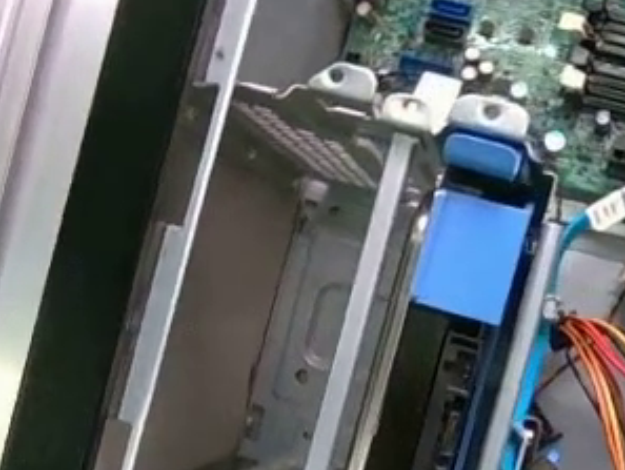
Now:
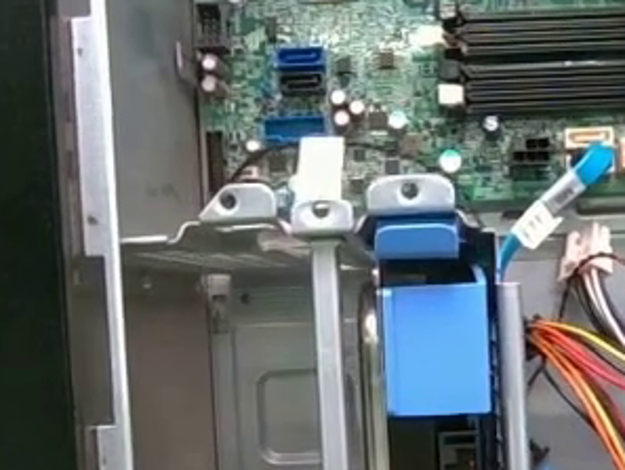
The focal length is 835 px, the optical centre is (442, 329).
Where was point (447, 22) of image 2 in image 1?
[591, 14]
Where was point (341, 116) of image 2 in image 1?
[469, 72]
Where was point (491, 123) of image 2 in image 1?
[602, 117]
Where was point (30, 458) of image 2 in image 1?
[107, 229]
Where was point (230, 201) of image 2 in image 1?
[338, 76]
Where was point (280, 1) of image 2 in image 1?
out of view
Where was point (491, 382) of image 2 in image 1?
[508, 298]
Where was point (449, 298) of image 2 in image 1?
[495, 215]
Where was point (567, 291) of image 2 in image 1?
[623, 294]
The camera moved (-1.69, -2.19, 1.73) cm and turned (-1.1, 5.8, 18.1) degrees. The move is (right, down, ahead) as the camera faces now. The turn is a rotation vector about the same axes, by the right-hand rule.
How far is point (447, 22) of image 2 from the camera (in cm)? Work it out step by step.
In image 1: (591, 14)
Lens distortion: small
Corrected for the turn = (591, 14) rotated by (1.1, -5.8, -18.1) degrees = (400, -20)
Parallax in x = 400 - 447 = -47 px
Pixels from centre = 400 - 442 = -42 px
Depth = (focal length * move right - pixels from centre * move ahead) / parallax = (835 * (-1.69) - (-42) * 1.73) / (-47) = (-1411.15 - (-72.66)) / (-47) = -1338.49 / (-47) = 28.5 cm
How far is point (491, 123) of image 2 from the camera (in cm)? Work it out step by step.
In image 1: (602, 117)
Lens distortion: small
Corrected for the turn = (602, 117) rotated by (1.1, -5.8, -18.1) degrees = (442, 76)
Parallax in x = 442 - 491 = -49 px
Pixels from centre = 442 - 442 = 0 px
Depth = (focal length * move right - pixels from centre * move ahead) / parallax = (835 * (-1.69) - 0 * 1.73) / (-49) = (-1411.15 - 0) / (-49) = -1411.15 / (-49) = 28.8 cm
